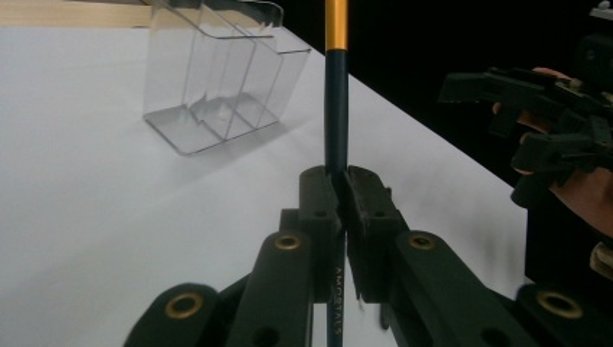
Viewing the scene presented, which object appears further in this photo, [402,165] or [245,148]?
[402,165]

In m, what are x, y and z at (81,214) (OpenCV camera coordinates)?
(-0.132, 0.024, 0.183)

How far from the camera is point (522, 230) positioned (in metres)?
0.390

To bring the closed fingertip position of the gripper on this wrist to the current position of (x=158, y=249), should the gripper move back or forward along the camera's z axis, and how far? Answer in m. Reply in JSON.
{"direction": "forward", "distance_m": 0.073}

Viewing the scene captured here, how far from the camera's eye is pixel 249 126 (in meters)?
0.295

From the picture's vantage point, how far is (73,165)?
203mm

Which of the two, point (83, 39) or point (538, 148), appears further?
point (83, 39)

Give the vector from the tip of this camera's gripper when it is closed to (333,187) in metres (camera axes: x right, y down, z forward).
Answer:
(-0.003, -0.004, -0.031)

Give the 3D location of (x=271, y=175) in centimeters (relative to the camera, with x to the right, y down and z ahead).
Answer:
(-3.1, 0.2, 27.4)

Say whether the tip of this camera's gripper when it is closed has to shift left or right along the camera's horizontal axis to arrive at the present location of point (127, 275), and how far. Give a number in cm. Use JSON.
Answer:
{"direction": "left", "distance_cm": 10.7}

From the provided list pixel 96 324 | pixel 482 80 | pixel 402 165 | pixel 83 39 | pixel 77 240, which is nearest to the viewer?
pixel 96 324

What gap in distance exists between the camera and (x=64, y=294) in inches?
5.98

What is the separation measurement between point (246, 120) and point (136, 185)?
0.359 ft

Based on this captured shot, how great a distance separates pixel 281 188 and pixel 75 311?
15.8 centimetres

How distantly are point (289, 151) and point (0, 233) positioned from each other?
0.697 ft

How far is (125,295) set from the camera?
16.2 centimetres

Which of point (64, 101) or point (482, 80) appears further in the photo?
point (482, 80)

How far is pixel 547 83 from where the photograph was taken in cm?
25.5

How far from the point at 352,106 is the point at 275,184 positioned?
225mm

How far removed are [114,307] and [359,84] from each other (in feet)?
1.505

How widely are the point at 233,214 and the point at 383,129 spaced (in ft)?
0.903

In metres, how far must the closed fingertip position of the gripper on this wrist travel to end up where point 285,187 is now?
0.160

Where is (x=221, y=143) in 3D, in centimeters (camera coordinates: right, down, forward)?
(-7.5, -2.6, 27.7)

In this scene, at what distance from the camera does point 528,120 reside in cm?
26.0

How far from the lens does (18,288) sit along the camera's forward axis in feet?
0.481

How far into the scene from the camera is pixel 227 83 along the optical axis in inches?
8.96

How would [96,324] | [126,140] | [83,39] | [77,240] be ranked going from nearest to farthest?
[96,324] < [77,240] < [126,140] < [83,39]
